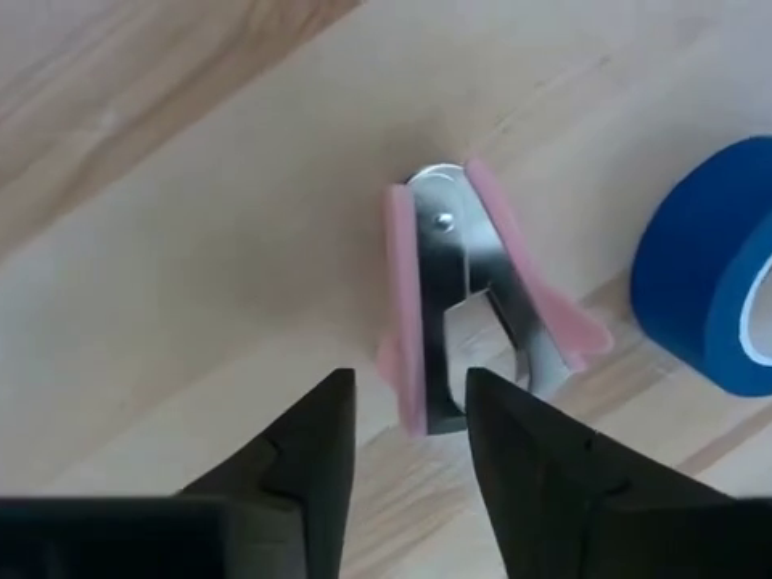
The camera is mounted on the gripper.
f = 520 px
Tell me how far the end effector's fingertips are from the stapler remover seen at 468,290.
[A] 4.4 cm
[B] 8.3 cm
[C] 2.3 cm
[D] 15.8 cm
C

